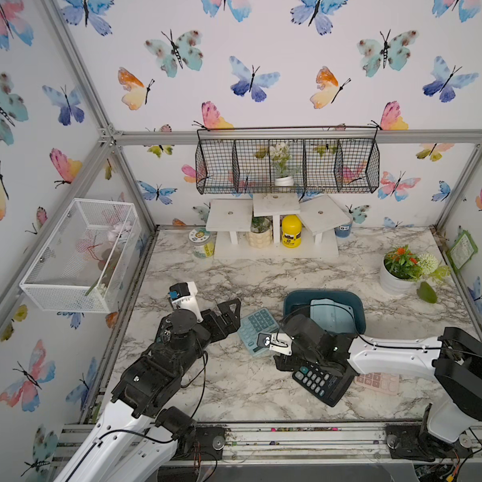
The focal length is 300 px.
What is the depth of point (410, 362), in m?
0.502
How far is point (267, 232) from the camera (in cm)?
109.6
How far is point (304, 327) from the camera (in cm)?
64.2
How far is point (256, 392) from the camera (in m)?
0.835
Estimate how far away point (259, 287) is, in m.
1.051
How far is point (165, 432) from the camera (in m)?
0.633
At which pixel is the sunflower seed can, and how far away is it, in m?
(204, 241), 1.080 m
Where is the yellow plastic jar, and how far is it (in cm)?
(291, 224), 107.7 cm
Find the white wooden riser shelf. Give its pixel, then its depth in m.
(286, 227), 1.087 m
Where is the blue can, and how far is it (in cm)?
(343, 231), 117.4 cm
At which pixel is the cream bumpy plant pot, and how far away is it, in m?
(261, 231), 1.130 m
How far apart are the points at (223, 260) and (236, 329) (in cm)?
52.1
